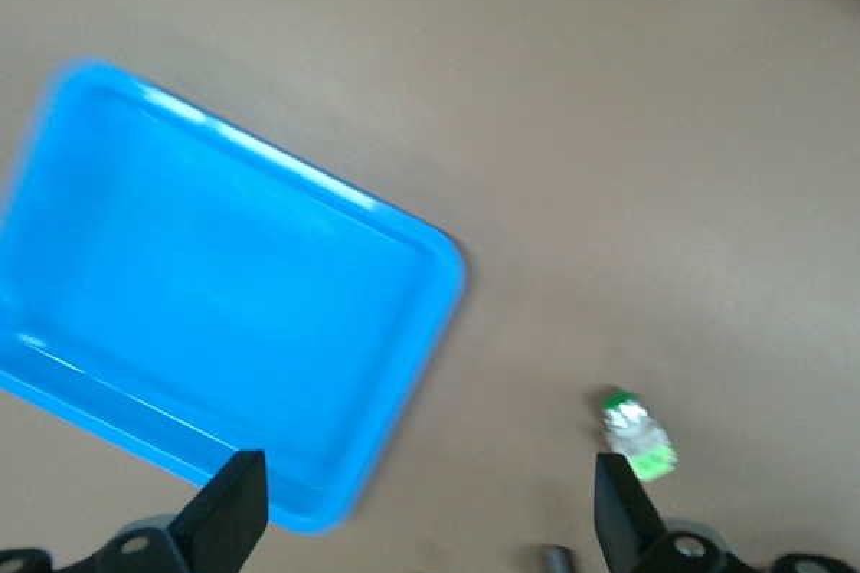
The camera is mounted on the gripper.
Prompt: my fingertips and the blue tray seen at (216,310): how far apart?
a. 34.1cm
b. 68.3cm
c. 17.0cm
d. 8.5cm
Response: a

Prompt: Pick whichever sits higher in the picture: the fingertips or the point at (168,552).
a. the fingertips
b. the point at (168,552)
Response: a

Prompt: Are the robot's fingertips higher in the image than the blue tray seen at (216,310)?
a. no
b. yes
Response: a

